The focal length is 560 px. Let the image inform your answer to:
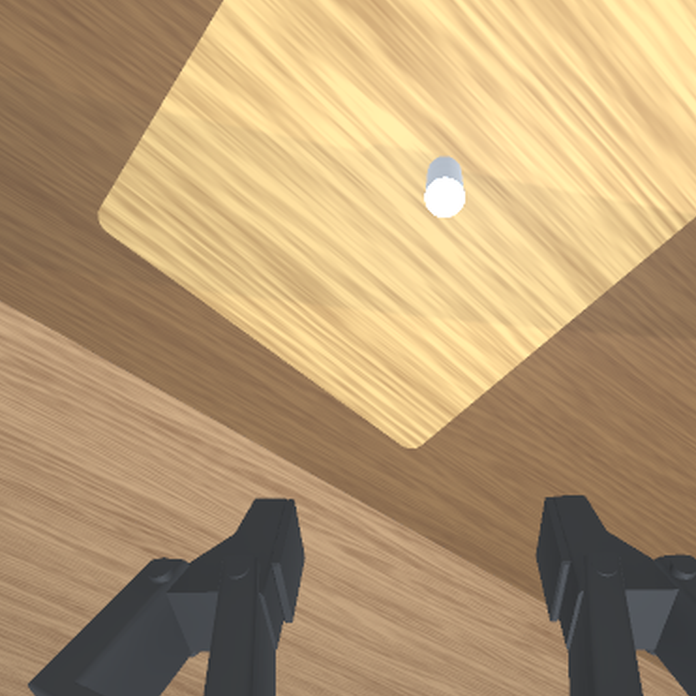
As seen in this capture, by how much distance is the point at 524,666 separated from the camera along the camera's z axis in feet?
5.577

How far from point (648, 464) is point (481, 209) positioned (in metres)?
0.313

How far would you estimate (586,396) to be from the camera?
0.497m

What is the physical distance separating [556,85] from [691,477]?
40.1 centimetres

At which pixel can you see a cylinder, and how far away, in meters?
(445,186), 0.356 meters

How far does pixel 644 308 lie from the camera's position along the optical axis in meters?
0.446

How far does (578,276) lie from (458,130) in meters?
0.153

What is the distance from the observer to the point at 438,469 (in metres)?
0.566

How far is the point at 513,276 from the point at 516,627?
151.2 cm

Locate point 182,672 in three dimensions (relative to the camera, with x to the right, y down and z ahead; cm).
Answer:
(-54.5, 110.0, 194.4)

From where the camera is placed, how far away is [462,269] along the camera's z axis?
1.488 feet

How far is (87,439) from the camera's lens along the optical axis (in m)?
1.457

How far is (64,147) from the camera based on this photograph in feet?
1.503

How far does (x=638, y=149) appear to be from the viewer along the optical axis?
0.387 metres

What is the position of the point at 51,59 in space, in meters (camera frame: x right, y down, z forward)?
(-0.208, -0.206, 0.427)
